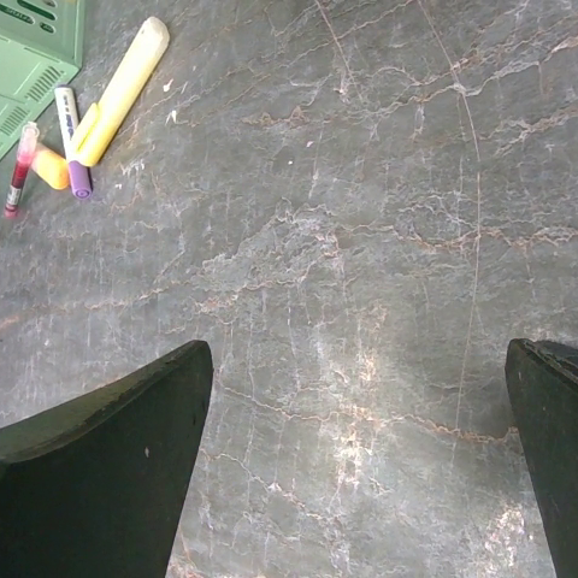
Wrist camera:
In the pointing direction, the distance still to close between the jaws and the yellow highlighter at (124, 84) is 0.237 metres.
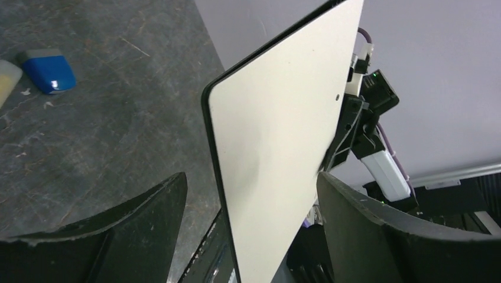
In the pointing direction, the distance still to close between the jaws and the blue eraser is 0.186 metres.
